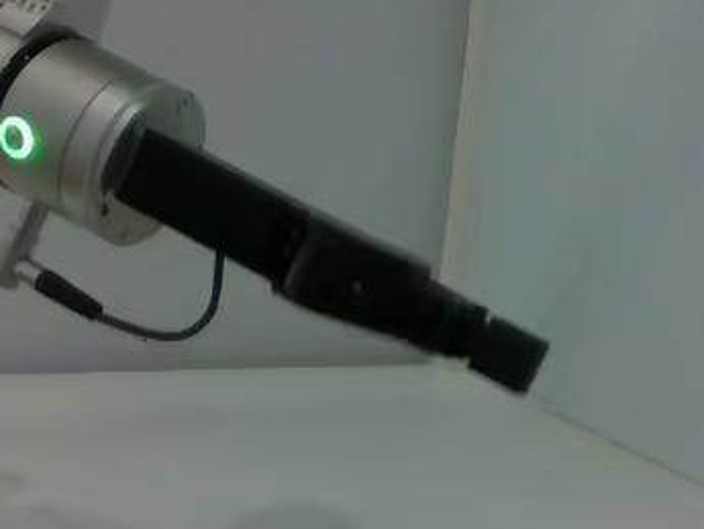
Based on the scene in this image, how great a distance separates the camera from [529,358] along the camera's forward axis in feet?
1.27

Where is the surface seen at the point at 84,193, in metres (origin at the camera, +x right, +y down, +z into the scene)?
(-0.080, -0.021, 0.379)

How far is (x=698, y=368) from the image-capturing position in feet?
2.34

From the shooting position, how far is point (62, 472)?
0.65 m

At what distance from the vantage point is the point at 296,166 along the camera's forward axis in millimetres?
894

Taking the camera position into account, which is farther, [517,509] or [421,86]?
[421,86]

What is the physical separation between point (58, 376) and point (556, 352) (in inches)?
13.29

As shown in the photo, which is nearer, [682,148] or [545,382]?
[682,148]

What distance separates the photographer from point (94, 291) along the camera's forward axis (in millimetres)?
848

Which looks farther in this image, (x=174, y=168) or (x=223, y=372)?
(x=223, y=372)

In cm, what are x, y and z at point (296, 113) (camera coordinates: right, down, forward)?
(-3.9, -10.7, 88.3)

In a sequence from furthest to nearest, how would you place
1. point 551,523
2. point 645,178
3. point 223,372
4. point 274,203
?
point 223,372, point 645,178, point 551,523, point 274,203

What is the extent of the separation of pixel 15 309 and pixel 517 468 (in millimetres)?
346

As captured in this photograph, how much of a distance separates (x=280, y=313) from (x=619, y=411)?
0.888 ft

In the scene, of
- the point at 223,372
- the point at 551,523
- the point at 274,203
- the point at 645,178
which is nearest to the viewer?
the point at 274,203

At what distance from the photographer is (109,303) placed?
854 millimetres

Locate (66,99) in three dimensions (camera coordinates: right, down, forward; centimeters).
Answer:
(-8.5, -4.9, 37.8)

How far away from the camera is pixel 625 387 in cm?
77.8

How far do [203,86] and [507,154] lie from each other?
0.722 feet

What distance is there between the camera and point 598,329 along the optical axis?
31.52 inches

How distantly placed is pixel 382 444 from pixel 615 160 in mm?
232

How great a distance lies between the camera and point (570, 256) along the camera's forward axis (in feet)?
2.71

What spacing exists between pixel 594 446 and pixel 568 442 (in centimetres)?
1.8
